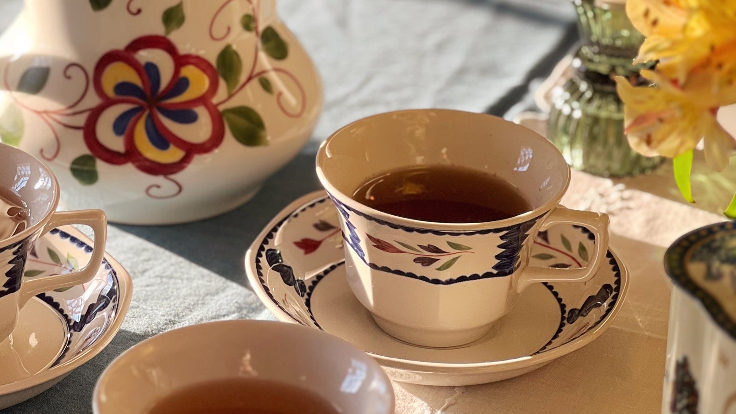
**how far away is the saucer at (500, 354) from the camera in this shot**
0.722 metres

**Let's figure out how wide the teacup and saucer set at (441, 264) is.**
0.142 metres

**how big is the saucer at (500, 354) lengthwise**
0.140 metres

**what is distance between the saucer at (500, 354) and the teacup and saucer set at (441, 264)**
0.047 metres

